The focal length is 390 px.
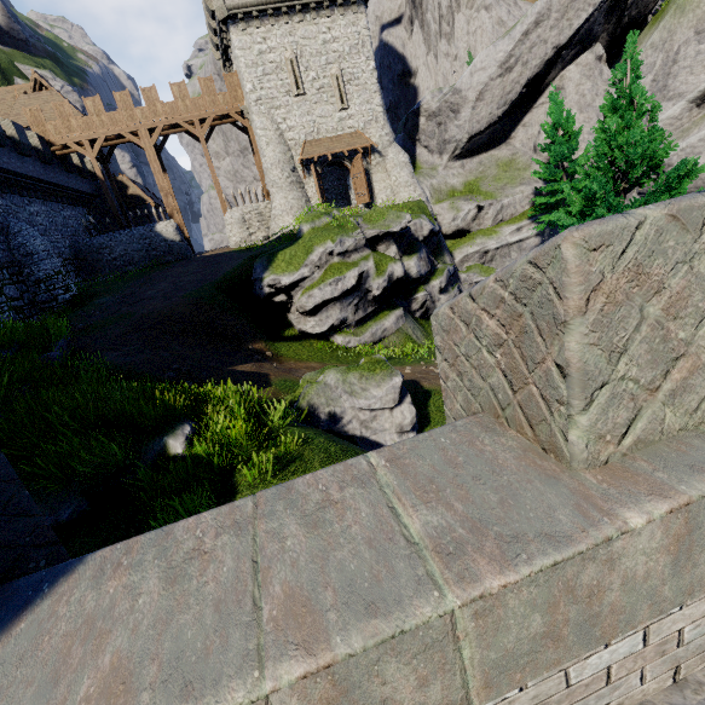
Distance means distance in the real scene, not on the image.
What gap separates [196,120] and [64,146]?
393 inches

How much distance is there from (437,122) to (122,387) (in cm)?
3805

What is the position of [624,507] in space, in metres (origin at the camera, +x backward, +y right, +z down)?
(-1.41, 0.99, 0.56)

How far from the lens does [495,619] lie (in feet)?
4.20

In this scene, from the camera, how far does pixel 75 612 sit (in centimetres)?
152

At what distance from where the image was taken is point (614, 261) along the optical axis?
4.43ft

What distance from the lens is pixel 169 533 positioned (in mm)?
1829

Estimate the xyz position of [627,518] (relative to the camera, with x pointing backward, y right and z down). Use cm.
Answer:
(-137, 97, 58)

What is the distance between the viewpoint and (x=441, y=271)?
84.8 feet

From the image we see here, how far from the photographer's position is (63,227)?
28.4 metres

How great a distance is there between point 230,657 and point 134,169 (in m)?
95.5

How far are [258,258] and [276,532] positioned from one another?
60.2 ft

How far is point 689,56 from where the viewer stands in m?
28.1

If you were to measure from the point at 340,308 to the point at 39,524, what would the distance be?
55.3ft

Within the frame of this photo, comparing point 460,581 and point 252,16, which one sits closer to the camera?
point 460,581

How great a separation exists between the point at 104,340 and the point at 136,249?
60.7 ft

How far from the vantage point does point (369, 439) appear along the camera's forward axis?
10914 millimetres

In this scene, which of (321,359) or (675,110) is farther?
(675,110)

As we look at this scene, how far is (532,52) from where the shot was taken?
30877mm

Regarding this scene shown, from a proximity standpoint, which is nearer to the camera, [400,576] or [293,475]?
[400,576]

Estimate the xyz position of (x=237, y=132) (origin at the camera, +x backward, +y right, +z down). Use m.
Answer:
(-57.95, -17.25, -33.00)

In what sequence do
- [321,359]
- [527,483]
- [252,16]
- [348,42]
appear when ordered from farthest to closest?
[348,42]
[252,16]
[321,359]
[527,483]

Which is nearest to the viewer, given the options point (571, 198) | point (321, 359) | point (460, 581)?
point (460, 581)
